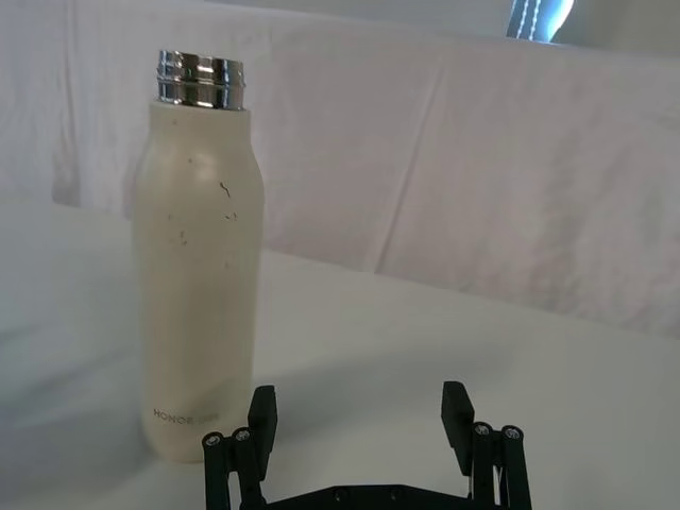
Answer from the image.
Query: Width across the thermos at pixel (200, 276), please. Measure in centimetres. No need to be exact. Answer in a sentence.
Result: To grasp the thermos at pixel (200, 276), the gripper must open about 6 cm.
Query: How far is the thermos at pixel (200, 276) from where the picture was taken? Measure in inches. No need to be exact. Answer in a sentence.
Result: Looking through the camera, the thermos at pixel (200, 276) is about 8 in away.
